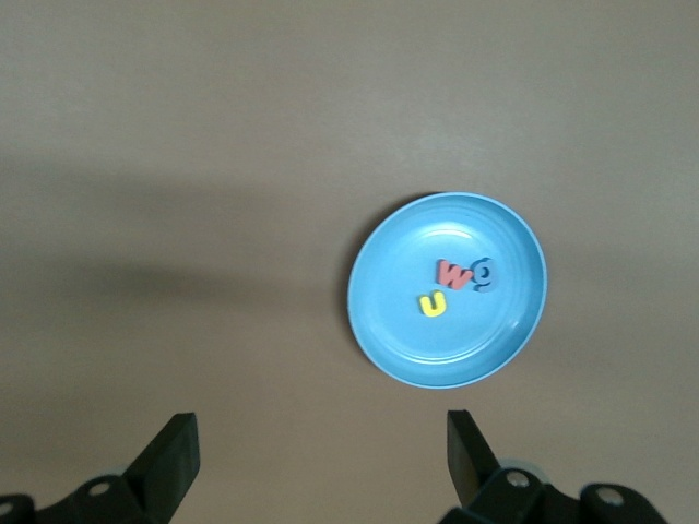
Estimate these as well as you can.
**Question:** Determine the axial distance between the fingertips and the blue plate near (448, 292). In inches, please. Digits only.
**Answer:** 10.1

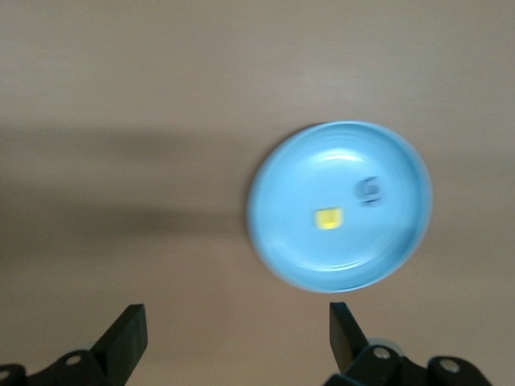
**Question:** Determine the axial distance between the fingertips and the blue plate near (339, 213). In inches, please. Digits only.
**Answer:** 7.6

